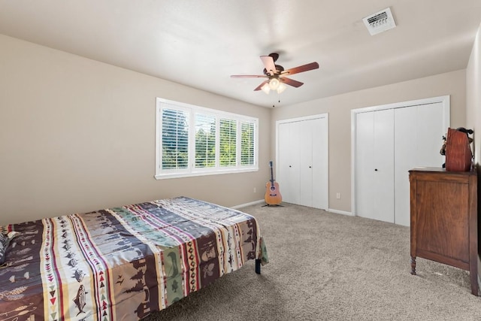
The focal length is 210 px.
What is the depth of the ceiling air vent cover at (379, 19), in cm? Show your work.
Edges: (366, 27), (393, 16)
Physical size ≈ 27.9 cm
Apparent size = √((393 - 366)² + (27 - 16)²) = 29 px
Distance = focal length · physical size / apparent size = 210 · 27.9 / 29 = 202.0 cm
